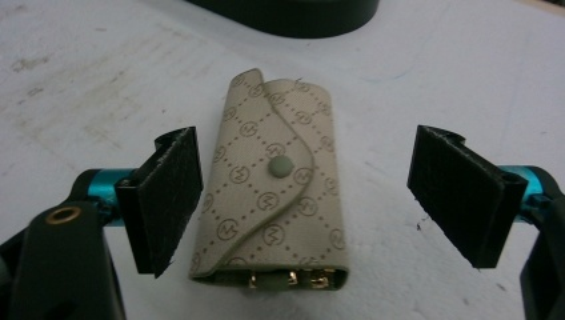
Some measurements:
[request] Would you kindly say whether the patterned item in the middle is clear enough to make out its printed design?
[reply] Yes, it is clear enough to make out the printed design.
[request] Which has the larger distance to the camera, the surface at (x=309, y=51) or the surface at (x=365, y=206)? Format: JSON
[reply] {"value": "surface at (x=309, y=51)"}
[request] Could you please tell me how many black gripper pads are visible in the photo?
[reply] There are two black gripper pads visible.
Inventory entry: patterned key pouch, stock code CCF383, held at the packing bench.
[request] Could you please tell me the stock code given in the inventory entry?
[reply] The stock code is CCF383.
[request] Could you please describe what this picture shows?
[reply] A beige pouch with a repeating printed pattern and a snap fastener lies on a whitish surface between the black jaws of a gripper, with part of a dark rounded object behind it.
